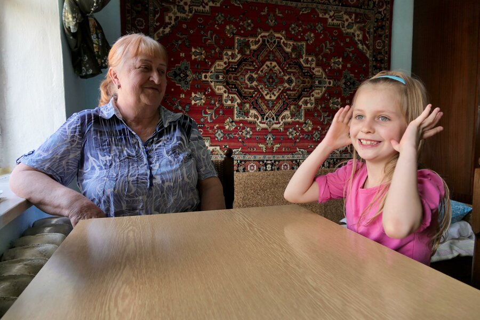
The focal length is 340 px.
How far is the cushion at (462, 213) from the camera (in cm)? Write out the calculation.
Opposite edges: (452, 200), (452, 223)
True size ≈ 17.5 cm
Apparent size = 223 - 200 = 23 px
Depth = focal length * true size / apparent size = 340 * 17.5 / 23 = 258.7 cm
